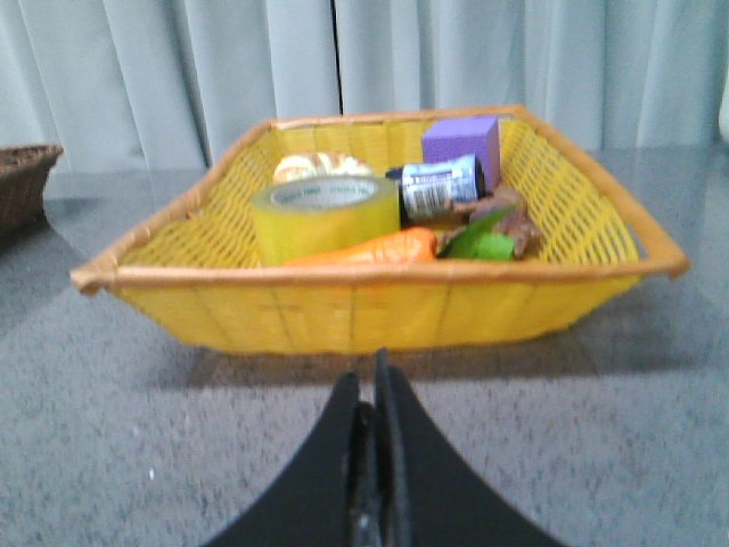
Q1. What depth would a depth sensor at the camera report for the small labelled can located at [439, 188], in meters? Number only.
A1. 0.451

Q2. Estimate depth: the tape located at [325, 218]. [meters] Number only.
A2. 0.371

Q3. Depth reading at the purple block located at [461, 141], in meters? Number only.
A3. 0.498

